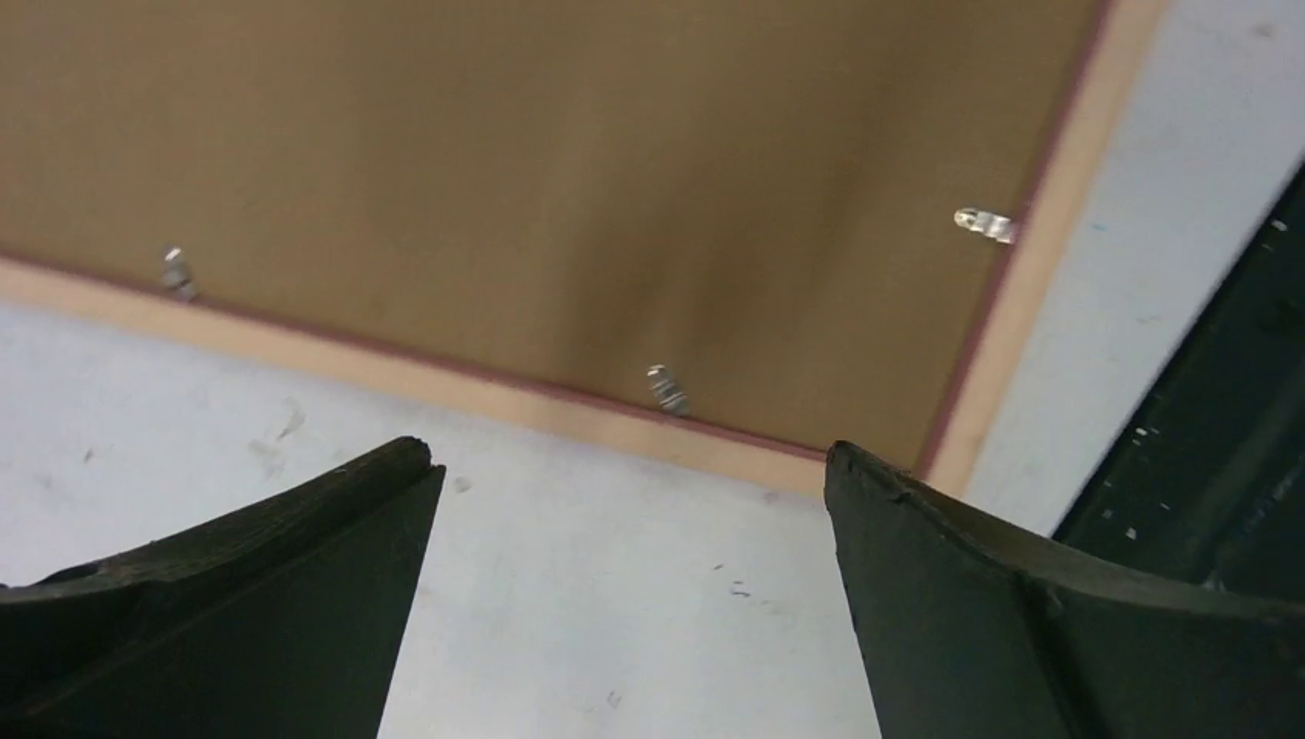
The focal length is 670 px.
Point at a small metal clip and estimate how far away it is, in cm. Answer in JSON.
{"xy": [673, 401], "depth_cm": 26.9}
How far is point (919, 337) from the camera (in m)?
0.25
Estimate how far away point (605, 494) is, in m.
0.29
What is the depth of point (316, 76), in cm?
24.3
